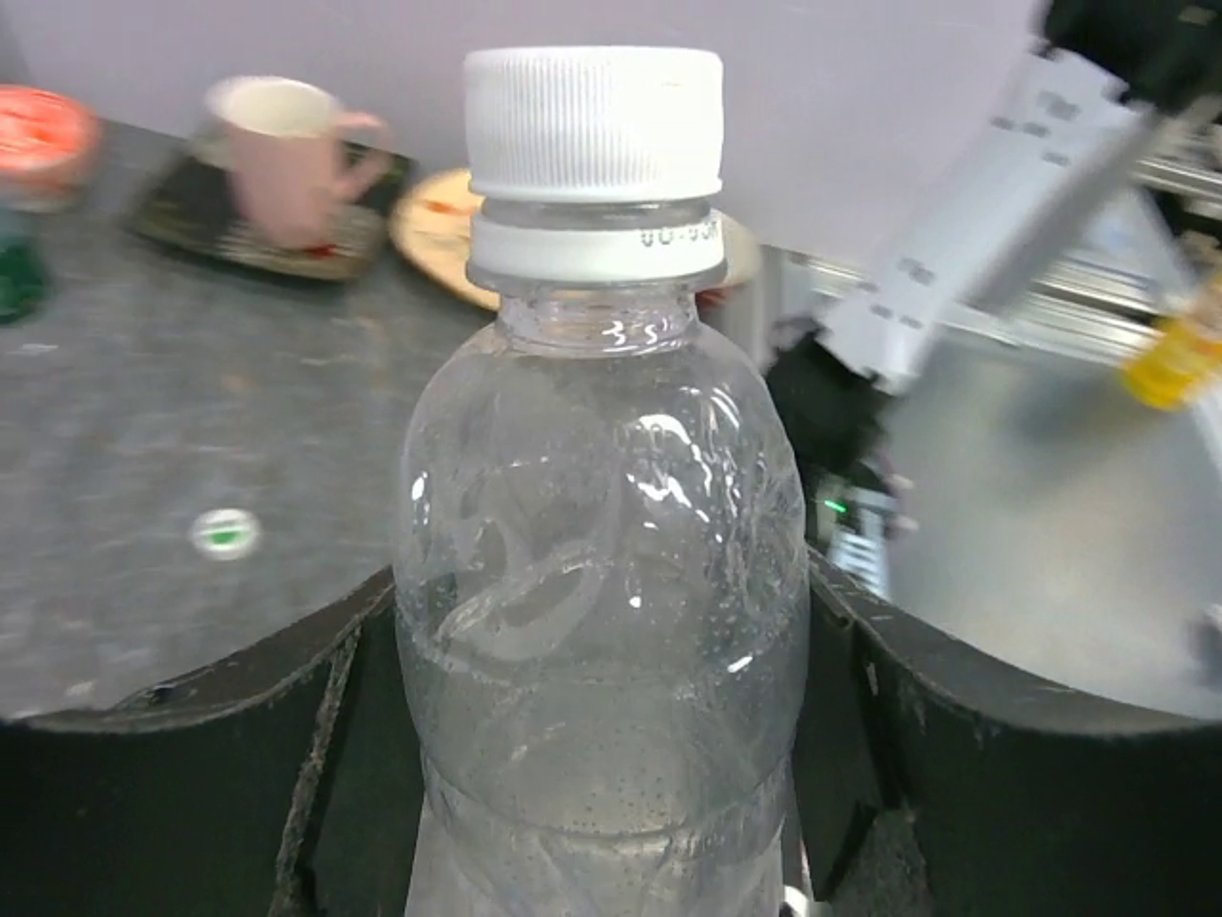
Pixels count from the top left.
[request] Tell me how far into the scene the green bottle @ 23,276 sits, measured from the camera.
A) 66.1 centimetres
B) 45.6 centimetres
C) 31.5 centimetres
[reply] B
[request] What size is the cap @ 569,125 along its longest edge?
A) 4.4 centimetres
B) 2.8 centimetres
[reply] B
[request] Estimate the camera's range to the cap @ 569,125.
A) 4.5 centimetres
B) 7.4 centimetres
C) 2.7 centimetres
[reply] B
